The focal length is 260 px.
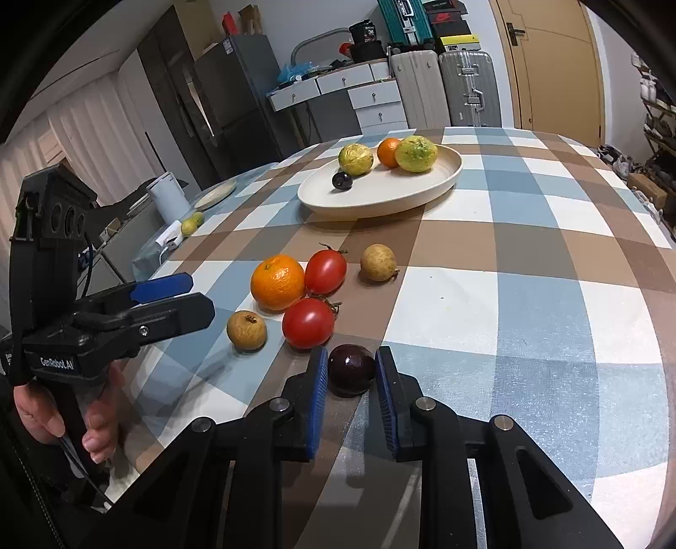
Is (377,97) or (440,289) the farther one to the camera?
(377,97)

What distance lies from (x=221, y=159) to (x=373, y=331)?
2789 mm

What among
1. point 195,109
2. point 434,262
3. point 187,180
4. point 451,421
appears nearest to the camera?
point 451,421

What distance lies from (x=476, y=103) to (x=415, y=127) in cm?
46.6

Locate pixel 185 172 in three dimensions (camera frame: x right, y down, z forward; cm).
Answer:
(-199.1, -144.2, 242.3)

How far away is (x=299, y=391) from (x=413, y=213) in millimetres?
202

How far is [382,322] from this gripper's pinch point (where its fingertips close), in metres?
0.039

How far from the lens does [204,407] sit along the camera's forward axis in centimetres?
14.6

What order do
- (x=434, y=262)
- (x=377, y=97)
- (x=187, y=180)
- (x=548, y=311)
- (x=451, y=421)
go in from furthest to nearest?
1. (x=187, y=180)
2. (x=377, y=97)
3. (x=434, y=262)
4. (x=548, y=311)
5. (x=451, y=421)

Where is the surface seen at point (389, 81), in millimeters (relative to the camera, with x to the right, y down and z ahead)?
(255, -1378, 1264)

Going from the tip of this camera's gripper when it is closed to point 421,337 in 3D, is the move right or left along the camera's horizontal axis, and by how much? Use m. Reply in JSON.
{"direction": "right", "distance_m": 0.039}

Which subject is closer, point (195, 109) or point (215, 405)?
point (215, 405)

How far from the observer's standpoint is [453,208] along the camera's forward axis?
224 mm

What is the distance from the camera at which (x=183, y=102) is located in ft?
5.507

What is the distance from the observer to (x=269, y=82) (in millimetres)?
1580

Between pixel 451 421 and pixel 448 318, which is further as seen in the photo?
pixel 448 318

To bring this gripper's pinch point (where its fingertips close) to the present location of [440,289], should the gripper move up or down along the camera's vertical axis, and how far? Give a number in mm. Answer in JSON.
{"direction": "up", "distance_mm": 38}

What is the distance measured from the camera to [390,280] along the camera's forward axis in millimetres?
181

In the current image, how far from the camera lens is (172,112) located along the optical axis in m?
1.778

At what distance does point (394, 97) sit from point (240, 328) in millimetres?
1814

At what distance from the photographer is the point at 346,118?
6.383 ft

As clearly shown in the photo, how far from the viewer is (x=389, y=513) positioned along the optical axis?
82 mm

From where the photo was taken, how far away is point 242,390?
0.149 m

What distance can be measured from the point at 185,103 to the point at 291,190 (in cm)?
269.1

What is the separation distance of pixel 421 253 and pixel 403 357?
0.090m

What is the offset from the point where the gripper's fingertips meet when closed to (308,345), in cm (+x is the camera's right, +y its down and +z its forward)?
(-2.5, -0.6, 1.6)

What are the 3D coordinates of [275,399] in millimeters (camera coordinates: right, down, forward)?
(-25, 36, 79)
